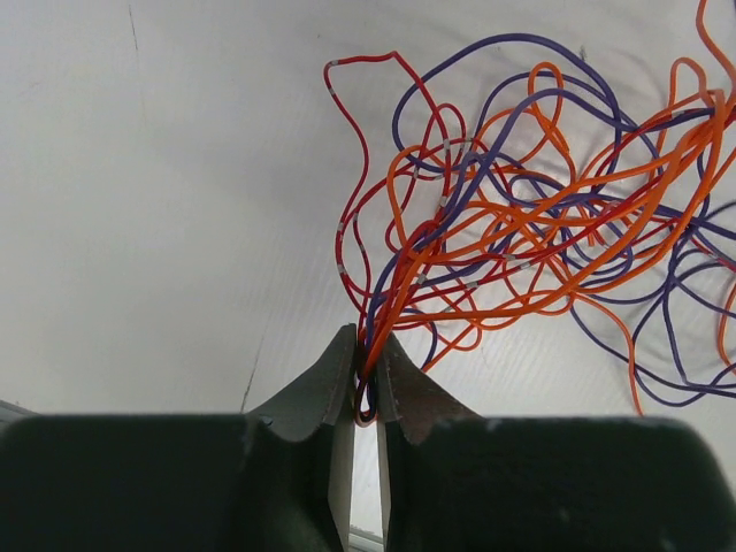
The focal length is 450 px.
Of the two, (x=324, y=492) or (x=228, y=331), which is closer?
(x=324, y=492)

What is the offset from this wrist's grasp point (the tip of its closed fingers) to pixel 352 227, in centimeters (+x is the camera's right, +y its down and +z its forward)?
(0.0, -4.5, 5.5)

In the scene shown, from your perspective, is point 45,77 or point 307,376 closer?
point 307,376

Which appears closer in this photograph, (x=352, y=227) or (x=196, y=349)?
(x=352, y=227)

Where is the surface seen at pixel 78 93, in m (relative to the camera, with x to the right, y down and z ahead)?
(-0.125, -0.088, 0.202)

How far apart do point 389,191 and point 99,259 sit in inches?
6.12

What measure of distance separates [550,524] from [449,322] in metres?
0.191

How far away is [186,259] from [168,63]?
88 mm

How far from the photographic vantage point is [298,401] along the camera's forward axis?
8.3 centimetres

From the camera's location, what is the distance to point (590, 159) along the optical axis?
18.1 centimetres

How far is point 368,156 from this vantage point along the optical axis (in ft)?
0.632

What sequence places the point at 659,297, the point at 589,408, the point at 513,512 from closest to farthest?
the point at 513,512, the point at 659,297, the point at 589,408

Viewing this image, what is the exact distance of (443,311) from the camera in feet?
0.691

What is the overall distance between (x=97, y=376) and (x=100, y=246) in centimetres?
8.3

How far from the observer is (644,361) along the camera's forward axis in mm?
209

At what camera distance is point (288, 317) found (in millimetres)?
227

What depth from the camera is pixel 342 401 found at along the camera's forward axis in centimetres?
8.5

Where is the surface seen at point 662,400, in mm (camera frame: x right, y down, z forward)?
(153, 56, 214)

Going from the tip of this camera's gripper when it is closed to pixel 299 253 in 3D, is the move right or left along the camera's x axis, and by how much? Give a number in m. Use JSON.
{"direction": "left", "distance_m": 0.025}

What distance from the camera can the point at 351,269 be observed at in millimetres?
212

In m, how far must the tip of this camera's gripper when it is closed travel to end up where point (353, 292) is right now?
0.068

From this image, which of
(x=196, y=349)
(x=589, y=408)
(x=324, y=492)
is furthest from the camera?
(x=196, y=349)

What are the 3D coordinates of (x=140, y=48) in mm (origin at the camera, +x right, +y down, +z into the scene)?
(-92, -103, 190)

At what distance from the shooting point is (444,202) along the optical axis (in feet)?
0.636

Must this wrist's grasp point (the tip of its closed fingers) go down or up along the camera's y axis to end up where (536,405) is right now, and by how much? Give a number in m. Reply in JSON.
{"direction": "down", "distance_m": 0.043}

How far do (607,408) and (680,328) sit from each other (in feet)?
0.172

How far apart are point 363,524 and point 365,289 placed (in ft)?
0.516
